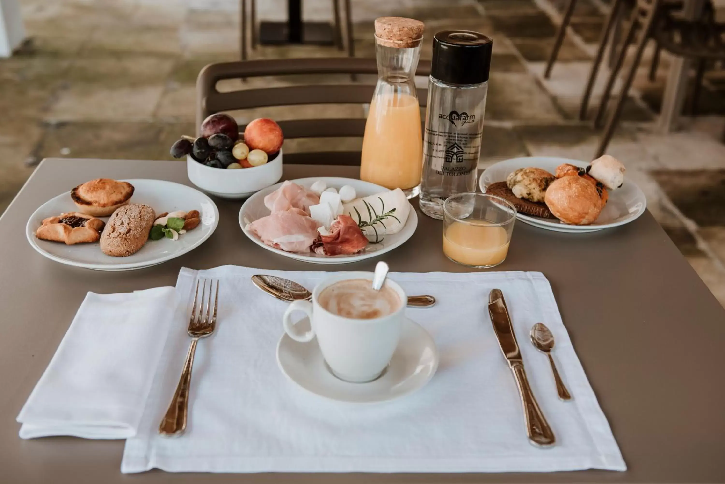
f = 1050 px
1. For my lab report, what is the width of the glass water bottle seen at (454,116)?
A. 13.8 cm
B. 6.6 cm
B. 6.6 cm
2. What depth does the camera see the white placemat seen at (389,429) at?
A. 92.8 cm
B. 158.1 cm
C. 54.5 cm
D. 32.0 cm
A. 92.8 cm
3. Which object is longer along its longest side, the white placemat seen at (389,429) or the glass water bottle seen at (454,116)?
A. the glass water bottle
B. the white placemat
B. the white placemat
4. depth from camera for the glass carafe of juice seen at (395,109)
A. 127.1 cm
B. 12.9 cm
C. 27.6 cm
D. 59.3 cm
A. 127.1 cm
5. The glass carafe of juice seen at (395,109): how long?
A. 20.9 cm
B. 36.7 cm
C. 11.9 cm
A. 20.9 cm
